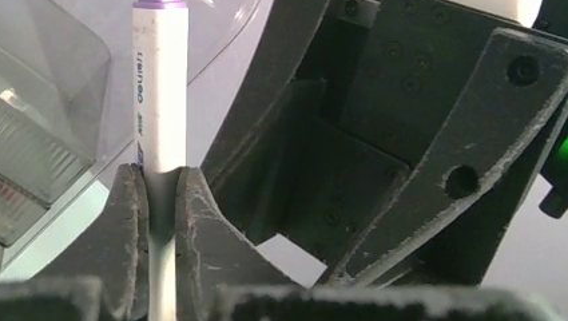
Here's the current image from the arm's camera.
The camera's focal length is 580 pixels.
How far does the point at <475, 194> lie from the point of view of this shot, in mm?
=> Roughly 159 millimetres from the viewpoint.
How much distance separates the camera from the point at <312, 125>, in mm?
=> The point at <312, 125> sits about 207 millimetres away.
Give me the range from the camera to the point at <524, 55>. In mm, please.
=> I'd say 160 millimetres.
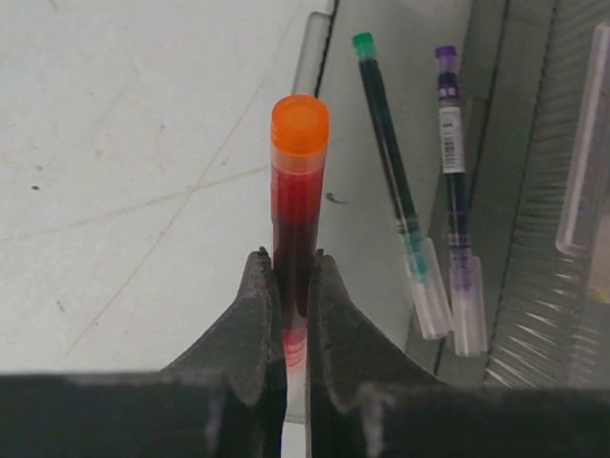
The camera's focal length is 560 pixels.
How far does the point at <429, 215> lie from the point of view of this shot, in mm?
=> Roughly 321 millimetres from the viewpoint.
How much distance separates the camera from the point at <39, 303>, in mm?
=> The point at <39, 303> sits about 305 millimetres away.
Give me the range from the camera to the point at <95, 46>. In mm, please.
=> I'd say 303 millimetres.
